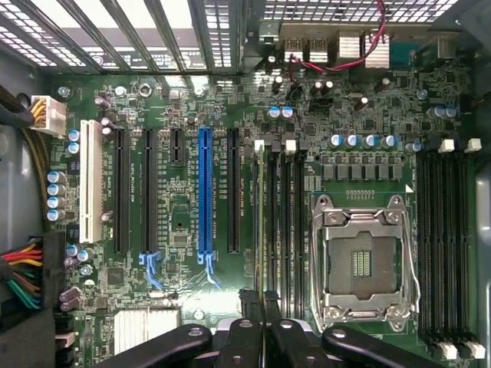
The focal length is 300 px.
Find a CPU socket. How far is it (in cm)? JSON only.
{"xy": [364, 280], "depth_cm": 22.5}
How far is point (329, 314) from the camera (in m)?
0.221
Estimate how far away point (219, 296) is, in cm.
22.4
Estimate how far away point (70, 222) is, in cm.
22.1
